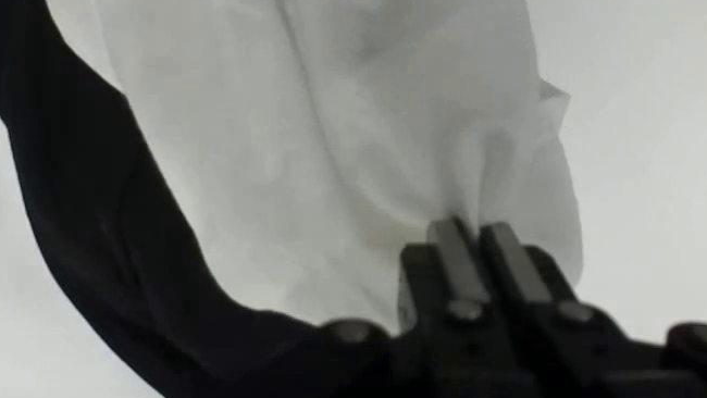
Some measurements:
camera range to pixel x=501, y=370: 0.11 m.
viewer distance to pixel x=459, y=110: 0.17 m.
range to pixel x=207, y=315: 0.44 m.
pixel x=114, y=395 distance from pixel x=207, y=315: 0.12 m.
